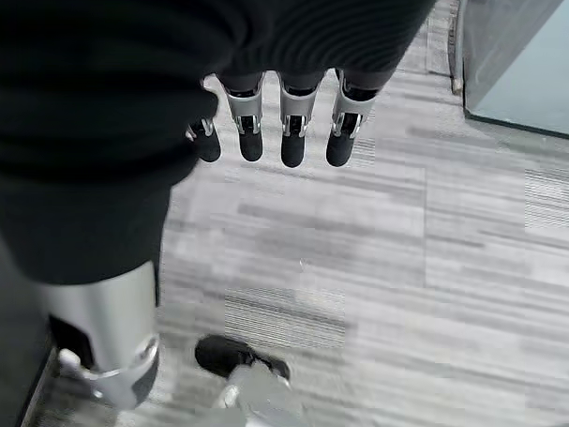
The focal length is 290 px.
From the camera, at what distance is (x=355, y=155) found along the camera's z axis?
2.416ft

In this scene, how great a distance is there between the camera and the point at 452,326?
0.564 meters

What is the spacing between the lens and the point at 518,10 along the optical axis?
631mm

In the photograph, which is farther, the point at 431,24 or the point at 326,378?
the point at 431,24

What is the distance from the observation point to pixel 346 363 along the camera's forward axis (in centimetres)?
53.1

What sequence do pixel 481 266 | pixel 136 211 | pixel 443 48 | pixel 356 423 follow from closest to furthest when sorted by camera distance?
pixel 136 211 < pixel 356 423 < pixel 481 266 < pixel 443 48

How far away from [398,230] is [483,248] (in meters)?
0.172

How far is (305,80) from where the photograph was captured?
121 millimetres

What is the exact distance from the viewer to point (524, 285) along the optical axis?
1.975 feet

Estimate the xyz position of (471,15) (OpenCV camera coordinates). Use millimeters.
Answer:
(513, -542, 855)

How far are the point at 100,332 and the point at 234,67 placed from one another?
0.246 ft

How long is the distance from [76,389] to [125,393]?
23.50 inches

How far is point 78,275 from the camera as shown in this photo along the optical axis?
0.196ft

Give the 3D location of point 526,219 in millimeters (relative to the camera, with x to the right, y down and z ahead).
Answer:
(525, 13, 668)

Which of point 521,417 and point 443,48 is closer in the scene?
point 521,417

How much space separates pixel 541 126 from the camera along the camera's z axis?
2.486 feet

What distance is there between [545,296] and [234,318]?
0.610m

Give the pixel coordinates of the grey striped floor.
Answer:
[396, 270]
